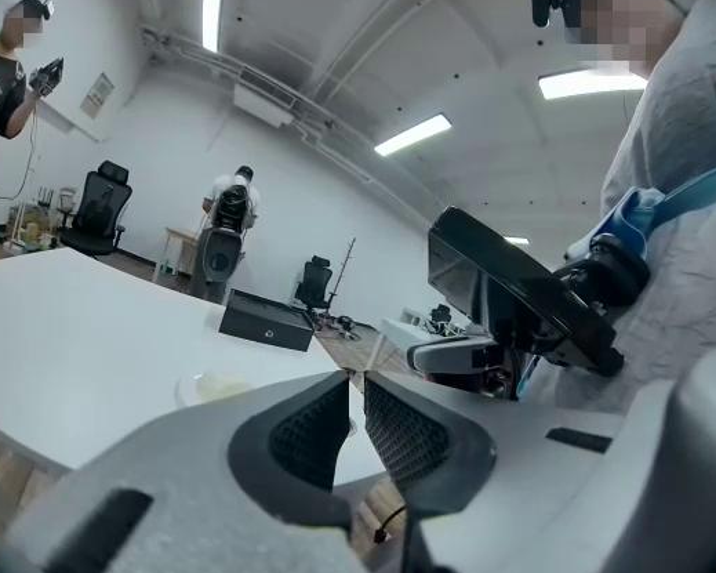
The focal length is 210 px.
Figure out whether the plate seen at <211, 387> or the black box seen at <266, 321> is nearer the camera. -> the plate
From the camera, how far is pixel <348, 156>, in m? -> about 3.42 meters
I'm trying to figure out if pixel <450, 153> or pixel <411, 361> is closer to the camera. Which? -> pixel <411, 361>
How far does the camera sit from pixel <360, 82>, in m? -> about 2.15 meters
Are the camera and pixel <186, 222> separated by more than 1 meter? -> yes
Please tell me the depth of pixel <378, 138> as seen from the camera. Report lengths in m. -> about 3.33 meters
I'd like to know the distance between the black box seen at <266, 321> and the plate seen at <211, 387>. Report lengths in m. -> about 0.23 meters
